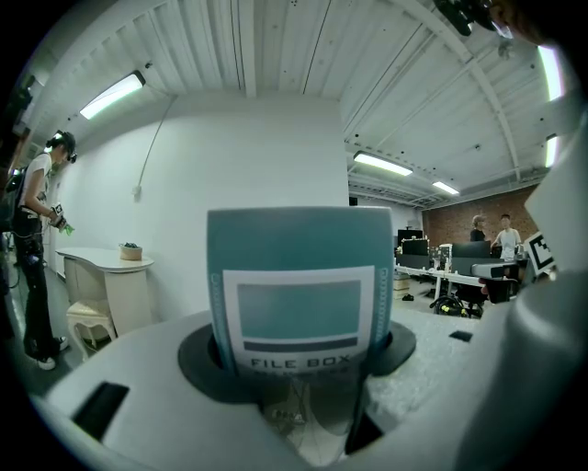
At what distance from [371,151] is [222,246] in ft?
9.31

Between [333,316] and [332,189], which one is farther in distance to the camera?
[332,189]

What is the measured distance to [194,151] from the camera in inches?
36.20

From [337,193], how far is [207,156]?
3.695 feet

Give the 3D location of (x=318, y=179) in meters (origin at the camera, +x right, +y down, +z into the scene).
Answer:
(0.185, -0.438, 1.079)

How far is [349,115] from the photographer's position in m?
1.41

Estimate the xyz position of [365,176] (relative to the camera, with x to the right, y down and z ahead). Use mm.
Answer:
(1537, -1267, 2748)

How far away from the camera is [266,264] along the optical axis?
0.201 feet

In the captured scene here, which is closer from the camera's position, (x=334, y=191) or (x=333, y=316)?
(x=333, y=316)

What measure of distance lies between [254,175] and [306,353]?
1116 mm

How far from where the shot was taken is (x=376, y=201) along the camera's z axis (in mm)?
4122

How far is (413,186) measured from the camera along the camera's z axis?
308.6 centimetres

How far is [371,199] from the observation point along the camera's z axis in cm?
410.7

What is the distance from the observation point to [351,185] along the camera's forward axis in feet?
11.92

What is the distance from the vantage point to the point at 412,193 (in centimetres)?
331.9

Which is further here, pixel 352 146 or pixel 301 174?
pixel 352 146

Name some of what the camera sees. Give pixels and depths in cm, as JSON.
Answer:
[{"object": "box", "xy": [299, 285], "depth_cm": 6.0}]

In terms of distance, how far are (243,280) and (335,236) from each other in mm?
47
